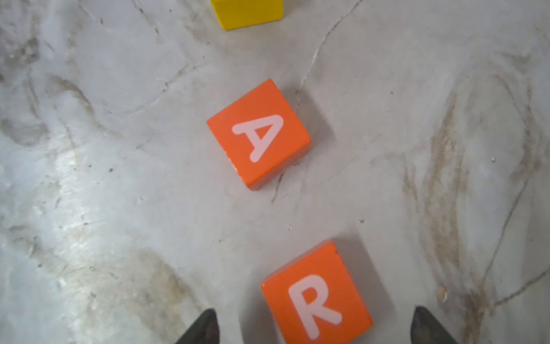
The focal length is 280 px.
<question>How much distance separates the camera from the block at 259,132?</question>
<answer>The block at 259,132 sits about 10.7 centimeters away.</answer>
<question>What distance separates the marble tabletop at 529,131 from the camera?</question>
<answer>Looks like 11.1 centimeters.</answer>
<question>Depth of point 3,280 from the viewer?</question>
<answer>I'd estimate 12.3 centimeters.</answer>
<question>Could you estimate how far point 165,153 is from the camera?</question>
<answer>Roughly 12.5 centimeters from the viewpoint.</answer>
<question>From the camera, how far is point 277,140?</question>
<answer>Depth: 10.6 centimeters.</answer>
<question>How much distance separates the camera from point 220,57?</question>
<answer>12.9 centimeters.</answer>
<question>Need depth of point 229,299 from the camera.</question>
<answer>That's 11.4 centimeters.</answer>
